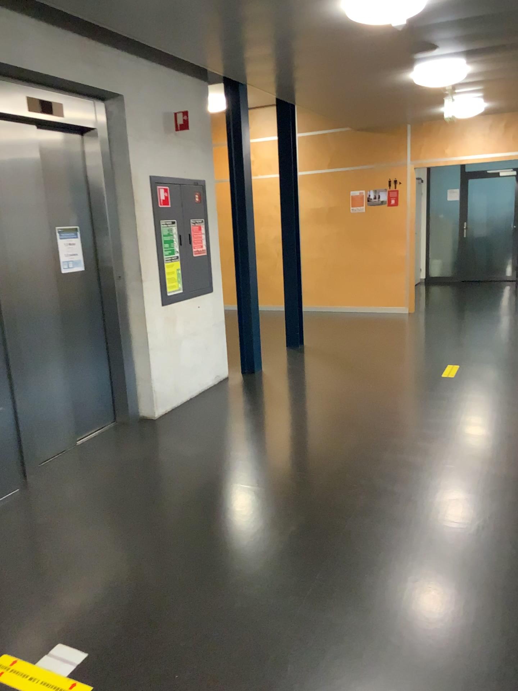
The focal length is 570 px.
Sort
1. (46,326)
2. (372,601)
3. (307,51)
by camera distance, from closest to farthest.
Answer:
(372,601) < (46,326) < (307,51)

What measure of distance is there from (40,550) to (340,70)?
393cm

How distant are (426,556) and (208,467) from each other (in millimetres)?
1452

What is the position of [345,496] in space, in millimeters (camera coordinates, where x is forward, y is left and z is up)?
(2982, -455, -826)

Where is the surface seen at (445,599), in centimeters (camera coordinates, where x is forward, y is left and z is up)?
(215, -70, -98)

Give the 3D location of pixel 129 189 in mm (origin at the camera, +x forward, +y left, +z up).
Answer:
(4051, 908, 1053)

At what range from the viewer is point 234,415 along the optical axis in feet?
14.3

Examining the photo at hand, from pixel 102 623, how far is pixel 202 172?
3.75m

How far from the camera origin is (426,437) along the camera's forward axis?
3707mm

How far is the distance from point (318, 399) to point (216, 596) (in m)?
2.44

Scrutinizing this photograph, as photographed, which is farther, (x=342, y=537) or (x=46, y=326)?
(x=46, y=326)

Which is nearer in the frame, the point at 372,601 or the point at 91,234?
the point at 372,601

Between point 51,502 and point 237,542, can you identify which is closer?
point 237,542

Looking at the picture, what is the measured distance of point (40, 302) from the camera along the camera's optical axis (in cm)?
356

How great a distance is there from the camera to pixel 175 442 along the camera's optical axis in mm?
3879

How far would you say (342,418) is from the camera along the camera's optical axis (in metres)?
4.11

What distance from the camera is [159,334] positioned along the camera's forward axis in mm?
4430

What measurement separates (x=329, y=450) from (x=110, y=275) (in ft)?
6.53

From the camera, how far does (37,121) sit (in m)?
3.45

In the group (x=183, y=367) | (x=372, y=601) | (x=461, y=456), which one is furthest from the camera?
(x=183, y=367)

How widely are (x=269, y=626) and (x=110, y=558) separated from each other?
33.2 inches

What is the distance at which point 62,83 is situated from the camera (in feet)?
11.4

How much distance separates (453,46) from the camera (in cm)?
388
